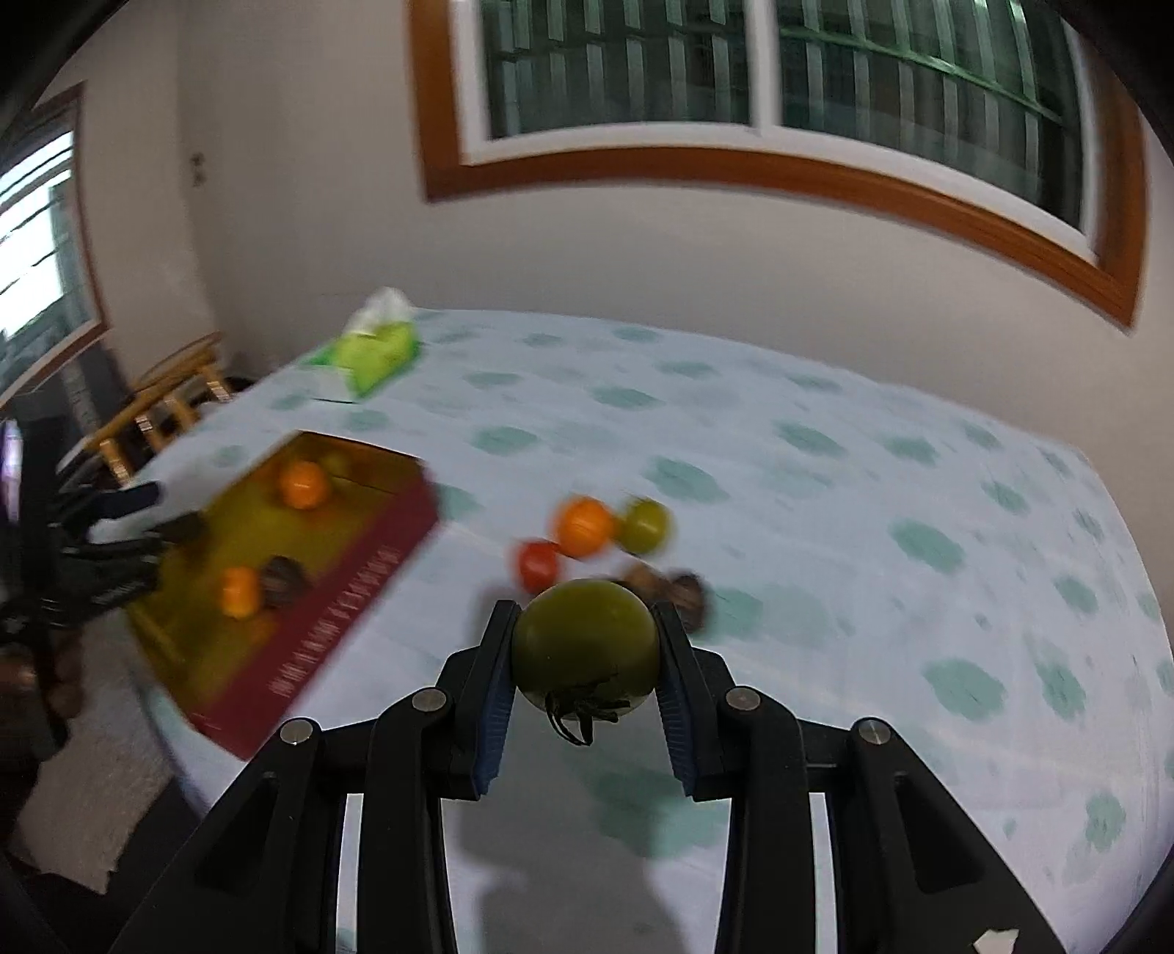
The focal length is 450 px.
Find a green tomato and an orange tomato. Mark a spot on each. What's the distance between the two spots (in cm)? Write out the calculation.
Green tomato: at (646, 525), depth ~ 27.2 cm
Orange tomato: at (585, 525), depth ~ 27.4 cm
Gap across the image ~ 3.7 cm
Depth gap = 27.4 - 27.2 = 0.2 cm
Total distance = sqrt(gap across the image**2 + depth gap**2) = sqrt(3.7**2 + 0.2**2) = 3.7 cm
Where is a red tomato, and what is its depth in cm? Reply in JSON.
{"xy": [536, 555], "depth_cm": 26.2}
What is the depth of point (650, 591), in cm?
24.6
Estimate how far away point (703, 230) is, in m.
0.66
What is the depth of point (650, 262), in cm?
74.4
